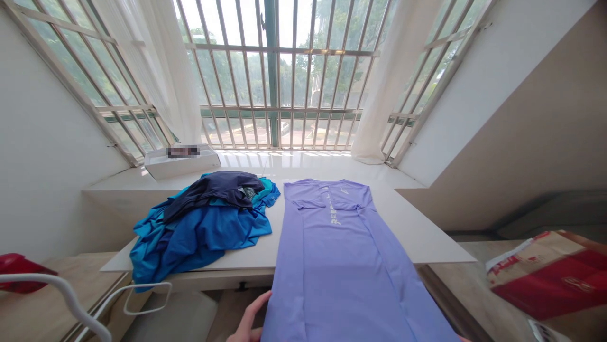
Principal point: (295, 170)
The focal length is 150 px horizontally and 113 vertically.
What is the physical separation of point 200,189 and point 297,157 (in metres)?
1.006

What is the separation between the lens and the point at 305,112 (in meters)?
1.139

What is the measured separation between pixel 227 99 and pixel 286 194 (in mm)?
1014

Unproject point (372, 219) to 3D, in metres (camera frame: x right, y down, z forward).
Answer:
(0.254, 0.215, 0.487)

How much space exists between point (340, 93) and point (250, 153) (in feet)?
3.133

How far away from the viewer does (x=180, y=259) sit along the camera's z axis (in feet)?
1.123

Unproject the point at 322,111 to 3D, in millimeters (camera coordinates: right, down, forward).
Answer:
(206, -594, 1133)

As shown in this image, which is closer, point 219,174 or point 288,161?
point 219,174

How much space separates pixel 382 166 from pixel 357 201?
2.276 feet

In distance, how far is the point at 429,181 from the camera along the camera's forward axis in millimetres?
788

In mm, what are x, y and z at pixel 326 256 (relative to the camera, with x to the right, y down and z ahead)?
(77, 286, 369)

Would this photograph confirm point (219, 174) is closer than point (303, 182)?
Yes

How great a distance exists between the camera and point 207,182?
1.552 feet

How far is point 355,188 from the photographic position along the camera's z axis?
2.177 feet

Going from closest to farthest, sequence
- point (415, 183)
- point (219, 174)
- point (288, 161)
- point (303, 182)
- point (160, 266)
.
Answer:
point (160, 266), point (219, 174), point (303, 182), point (415, 183), point (288, 161)

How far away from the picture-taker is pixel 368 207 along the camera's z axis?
54.0 cm

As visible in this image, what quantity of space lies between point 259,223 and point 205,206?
0.554 feet

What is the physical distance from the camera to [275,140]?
1.332 m

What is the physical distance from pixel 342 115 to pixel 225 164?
1.253 metres

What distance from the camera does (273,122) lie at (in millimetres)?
1214

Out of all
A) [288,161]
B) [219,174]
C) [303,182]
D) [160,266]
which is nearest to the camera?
[160,266]

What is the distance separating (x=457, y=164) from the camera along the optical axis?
69.3cm
